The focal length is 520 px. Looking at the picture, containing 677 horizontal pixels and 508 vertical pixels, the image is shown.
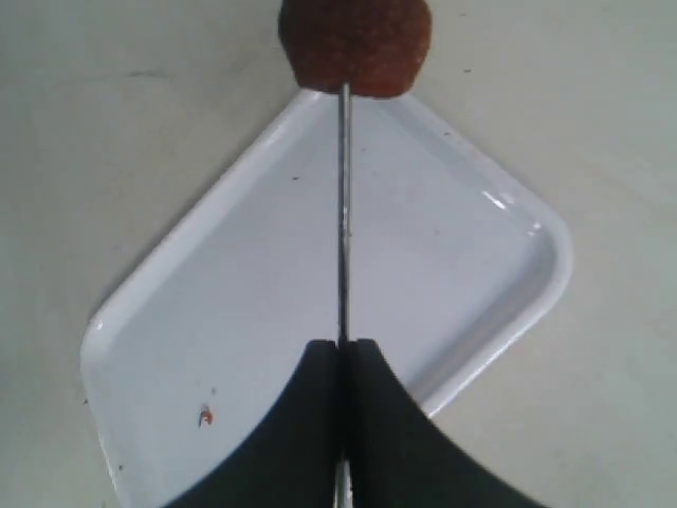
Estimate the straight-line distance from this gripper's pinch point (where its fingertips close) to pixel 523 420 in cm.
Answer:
11.3

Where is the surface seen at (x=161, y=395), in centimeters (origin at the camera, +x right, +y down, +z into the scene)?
(-9.8, 9.1, 29.4)

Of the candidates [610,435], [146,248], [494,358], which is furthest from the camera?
[146,248]

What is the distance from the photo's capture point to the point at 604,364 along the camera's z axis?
19.3cm

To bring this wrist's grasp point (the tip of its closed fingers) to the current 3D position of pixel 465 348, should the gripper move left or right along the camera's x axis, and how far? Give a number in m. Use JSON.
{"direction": "right", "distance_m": 0.052}

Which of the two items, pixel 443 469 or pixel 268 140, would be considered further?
pixel 268 140

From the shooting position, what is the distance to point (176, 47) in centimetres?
40.4

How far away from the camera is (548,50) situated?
24.4 cm

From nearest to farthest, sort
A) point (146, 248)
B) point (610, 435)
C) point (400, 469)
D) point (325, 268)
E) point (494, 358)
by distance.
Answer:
point (400, 469), point (610, 435), point (494, 358), point (325, 268), point (146, 248)

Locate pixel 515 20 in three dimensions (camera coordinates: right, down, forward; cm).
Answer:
(8.7, -10.4, 25.7)

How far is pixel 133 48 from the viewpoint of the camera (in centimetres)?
43.5

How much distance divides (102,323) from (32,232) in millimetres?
141

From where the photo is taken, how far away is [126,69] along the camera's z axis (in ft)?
1.418

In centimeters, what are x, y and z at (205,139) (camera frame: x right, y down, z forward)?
(-8.8, -6.3, 35.0)

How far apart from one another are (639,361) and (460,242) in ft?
0.265

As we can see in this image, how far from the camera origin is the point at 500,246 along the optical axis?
0.734 ft

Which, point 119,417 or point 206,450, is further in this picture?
point 119,417

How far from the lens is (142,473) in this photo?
0.282 m

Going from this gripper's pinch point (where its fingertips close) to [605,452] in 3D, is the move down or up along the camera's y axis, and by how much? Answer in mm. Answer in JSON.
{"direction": "down", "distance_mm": 43}

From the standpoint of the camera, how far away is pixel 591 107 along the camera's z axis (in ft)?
0.739

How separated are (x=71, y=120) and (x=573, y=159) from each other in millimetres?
406

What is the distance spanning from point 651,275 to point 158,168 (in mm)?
301

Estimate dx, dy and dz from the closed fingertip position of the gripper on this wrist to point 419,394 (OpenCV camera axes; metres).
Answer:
(0.033, 0.034, 0.101)

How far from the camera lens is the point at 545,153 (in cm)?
22.8

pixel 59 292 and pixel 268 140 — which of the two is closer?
pixel 268 140

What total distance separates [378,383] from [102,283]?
311 millimetres
